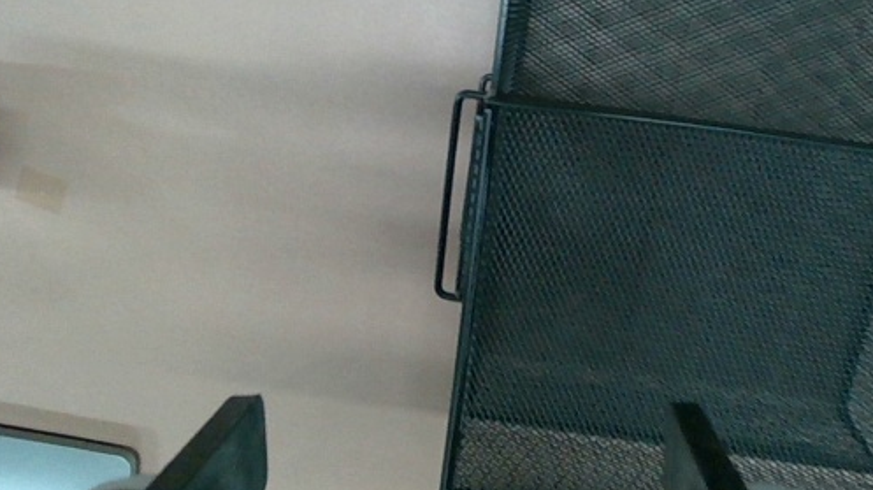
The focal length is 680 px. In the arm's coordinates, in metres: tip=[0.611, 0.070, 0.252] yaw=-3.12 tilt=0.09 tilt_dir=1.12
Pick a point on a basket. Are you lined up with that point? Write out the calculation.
Basket: at (770, 178)
Going straight down, the gripper lands at: (511, 183)
Error right in the image ≈ 0.155 m
Error up in the image ≈ 0.003 m
Image right, in the arm's axes = (cos(yaw), sin(yaw)) = (cos(-3.12), sin(-3.12)) = (-1.000, -0.022)
Image up, in the arm's axes = (-sin(yaw), cos(yaw)) = (0.022, -1.000)
Move = error right * image right + error up * image up = 0.155 * (-1.000, -0.022) + 0.003 * (0.022, -1.000) = (-0.155, -0.006) m
New position = tip + move = (0.611, 0.070) + (-0.155, -0.006) = (0.456, 0.064) m
Length of the move = sqrt((-0.155)^2 + (-0.006)^2) = 0.155 m
Lined up (within 0.02 m)? 0.155 >= 0.02, so no
